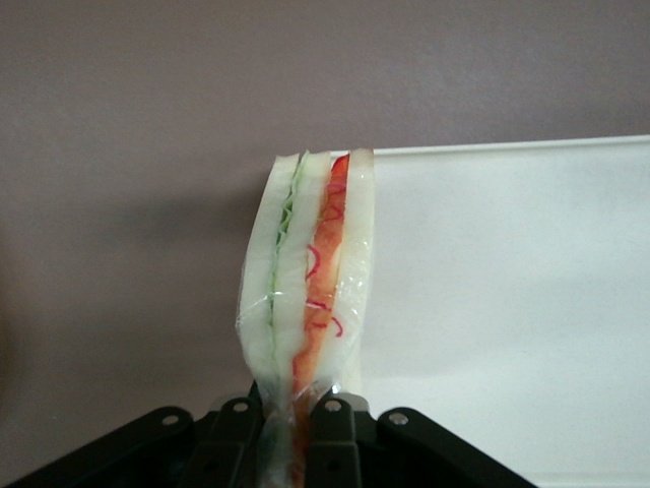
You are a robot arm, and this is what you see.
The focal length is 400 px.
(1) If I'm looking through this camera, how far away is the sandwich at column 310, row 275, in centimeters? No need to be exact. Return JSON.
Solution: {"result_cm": 15}
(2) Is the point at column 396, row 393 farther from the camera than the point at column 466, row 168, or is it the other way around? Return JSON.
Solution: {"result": "point at column 396, row 393"}
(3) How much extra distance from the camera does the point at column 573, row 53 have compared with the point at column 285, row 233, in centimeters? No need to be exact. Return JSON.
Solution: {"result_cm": 7}
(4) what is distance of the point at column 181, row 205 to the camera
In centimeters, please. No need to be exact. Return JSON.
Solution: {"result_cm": 26}
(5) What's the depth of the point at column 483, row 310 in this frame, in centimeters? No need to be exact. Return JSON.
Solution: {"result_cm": 27}
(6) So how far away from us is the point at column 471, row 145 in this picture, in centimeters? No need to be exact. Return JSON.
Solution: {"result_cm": 25}
